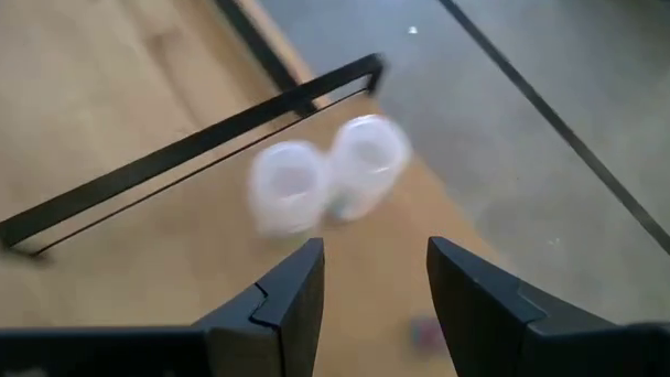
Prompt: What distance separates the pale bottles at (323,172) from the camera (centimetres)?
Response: 14.6 cm.

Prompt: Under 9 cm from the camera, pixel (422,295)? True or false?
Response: False.

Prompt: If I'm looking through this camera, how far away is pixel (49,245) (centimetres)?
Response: 17.3 cm.

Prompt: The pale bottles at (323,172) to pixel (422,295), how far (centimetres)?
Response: 9.7 cm.

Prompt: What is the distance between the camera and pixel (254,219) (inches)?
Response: 7.7 in.

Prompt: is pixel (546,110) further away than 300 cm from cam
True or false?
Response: False.

